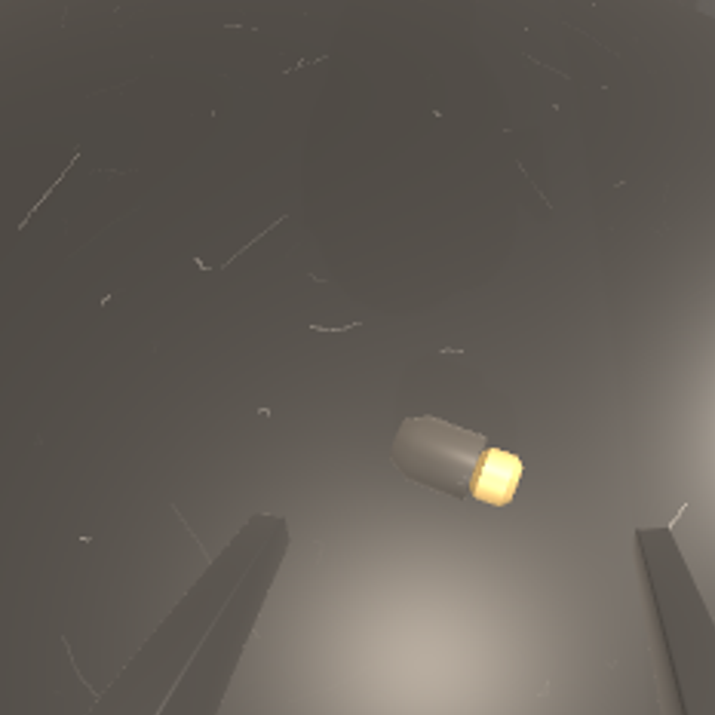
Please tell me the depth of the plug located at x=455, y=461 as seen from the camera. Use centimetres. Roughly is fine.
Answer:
19 cm
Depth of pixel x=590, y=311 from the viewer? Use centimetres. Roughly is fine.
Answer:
24 cm
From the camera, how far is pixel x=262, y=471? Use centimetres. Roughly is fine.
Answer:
21 cm
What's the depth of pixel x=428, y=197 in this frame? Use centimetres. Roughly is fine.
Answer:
28 cm
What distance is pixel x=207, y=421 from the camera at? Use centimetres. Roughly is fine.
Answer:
23 cm
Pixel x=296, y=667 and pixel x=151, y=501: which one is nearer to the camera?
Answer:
Pixel x=296, y=667
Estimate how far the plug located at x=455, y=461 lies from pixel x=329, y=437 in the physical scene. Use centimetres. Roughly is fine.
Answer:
5 cm
